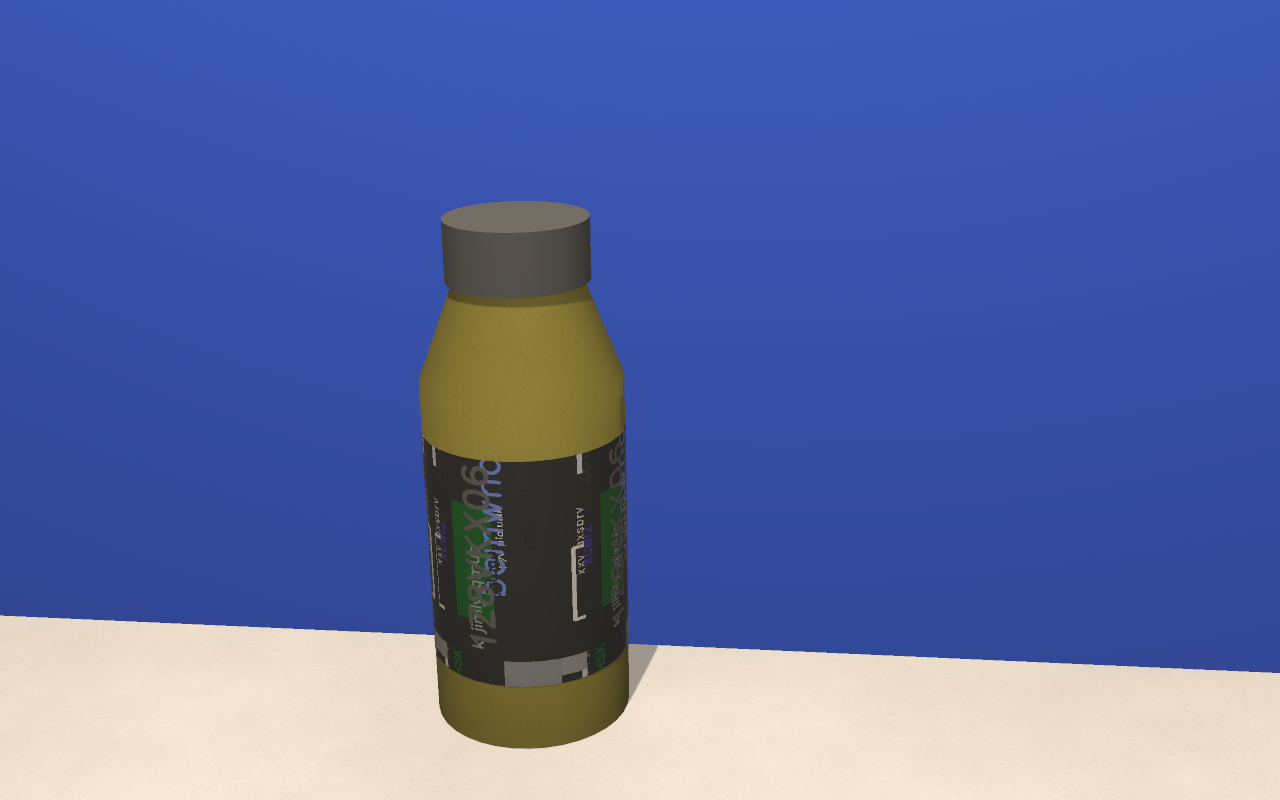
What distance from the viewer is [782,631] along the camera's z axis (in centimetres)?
64.2

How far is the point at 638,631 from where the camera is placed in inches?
25.60

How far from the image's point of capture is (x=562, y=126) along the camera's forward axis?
580 mm

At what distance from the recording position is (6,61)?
59.6 cm

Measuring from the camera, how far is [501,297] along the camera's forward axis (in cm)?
28.8

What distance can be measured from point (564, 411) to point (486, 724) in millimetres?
73

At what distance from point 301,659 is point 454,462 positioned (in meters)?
0.085

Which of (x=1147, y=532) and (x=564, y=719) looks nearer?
(x=564, y=719)

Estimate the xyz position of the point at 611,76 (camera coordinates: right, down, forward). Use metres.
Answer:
(-0.011, -0.125, 0.571)

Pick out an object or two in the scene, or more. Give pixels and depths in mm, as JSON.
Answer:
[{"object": "bottle", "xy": [525, 482], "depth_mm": 294}]

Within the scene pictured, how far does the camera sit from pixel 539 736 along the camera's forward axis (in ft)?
1.029

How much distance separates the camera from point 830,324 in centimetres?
59.4

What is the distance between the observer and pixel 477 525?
0.981 feet

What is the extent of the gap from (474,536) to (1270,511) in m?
0.417

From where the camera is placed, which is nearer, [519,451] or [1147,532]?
[519,451]

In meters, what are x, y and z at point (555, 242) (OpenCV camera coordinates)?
(-0.016, -0.031, 0.287)

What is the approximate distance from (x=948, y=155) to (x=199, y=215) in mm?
303

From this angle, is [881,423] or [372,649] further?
[881,423]
